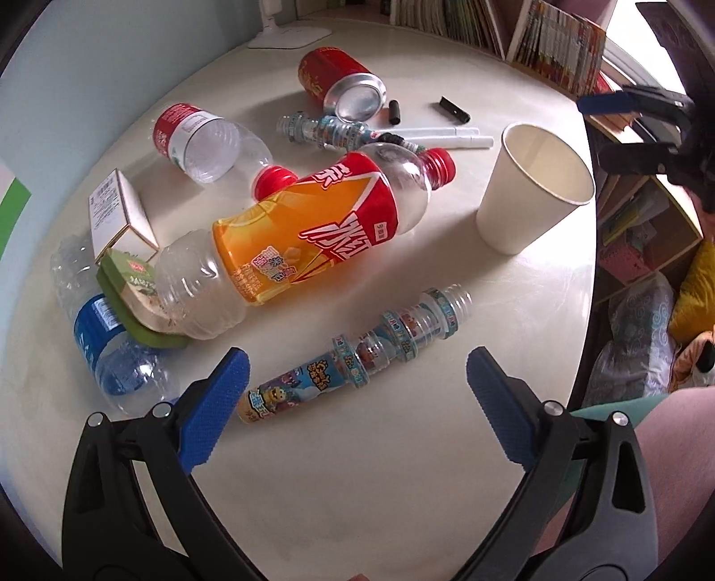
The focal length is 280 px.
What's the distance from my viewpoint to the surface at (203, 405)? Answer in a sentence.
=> The surface at (203, 405) lies at roughly 6.9 cm from the camera.
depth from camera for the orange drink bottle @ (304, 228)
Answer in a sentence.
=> The distance from the camera to the orange drink bottle @ (304, 228) is 14.3 cm.
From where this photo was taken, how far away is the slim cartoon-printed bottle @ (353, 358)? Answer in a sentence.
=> In this image, the depth of the slim cartoon-printed bottle @ (353, 358) is roughly 14.6 cm.
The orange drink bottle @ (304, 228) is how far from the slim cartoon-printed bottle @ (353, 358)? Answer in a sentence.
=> The straight-line distance between the slim cartoon-printed bottle @ (353, 358) and the orange drink bottle @ (304, 228) is 7.5 cm.
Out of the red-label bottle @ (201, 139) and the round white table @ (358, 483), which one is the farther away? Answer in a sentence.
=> Between the round white table @ (358, 483) and the red-label bottle @ (201, 139), the one that lies farther from the camera is the red-label bottle.
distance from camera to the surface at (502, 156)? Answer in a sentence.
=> In camera coordinates, the surface at (502, 156) has a depth of 13.8 cm.
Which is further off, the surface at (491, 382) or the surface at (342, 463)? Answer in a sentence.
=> Of the surface at (491, 382) and the surface at (342, 463), the more distant from the viewpoint is the surface at (342, 463).
